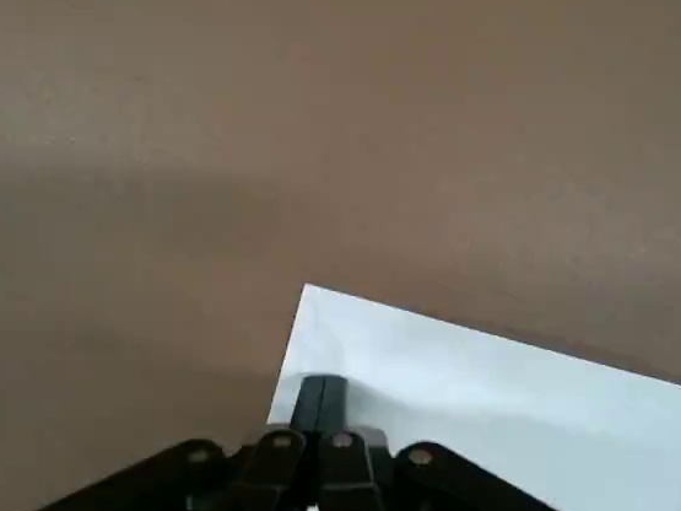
Prompt: How far away does point (426,402) sit from the point where this was shot? No need to be exact. Don't use digits.
Response: one hundred fifty-eight millimetres

Prompt: What distance is point (535,466) from the camera at? No need to be exact. Don't use digits.
Response: one hundred sixty millimetres

Prompt: What's the depth of point (355,214) in this frame? No need to be exact. Don't use digits.
Response: one hundred fifty-five millimetres

Prompt: distance camera point (34,103)
No need to be exact. Don't use digits.
Response: one hundred fifty-two millimetres

Prompt: Tell me the distance from the camera to point (605,307). No need to be exact. Don't use digits.
Response: one hundred fifty-seven millimetres

